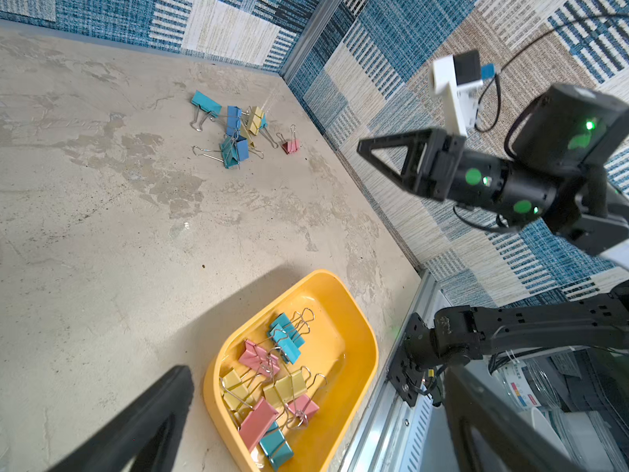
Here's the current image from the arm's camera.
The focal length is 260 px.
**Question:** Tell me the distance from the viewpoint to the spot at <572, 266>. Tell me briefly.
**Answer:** Its depth is about 59.4 cm.

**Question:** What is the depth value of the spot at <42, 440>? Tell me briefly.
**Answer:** About 21.8 cm from the camera.

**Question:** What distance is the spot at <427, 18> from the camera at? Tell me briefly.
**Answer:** Depth: 59.9 cm.

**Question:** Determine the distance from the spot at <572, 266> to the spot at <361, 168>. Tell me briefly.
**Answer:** I'd say 56.4 cm.

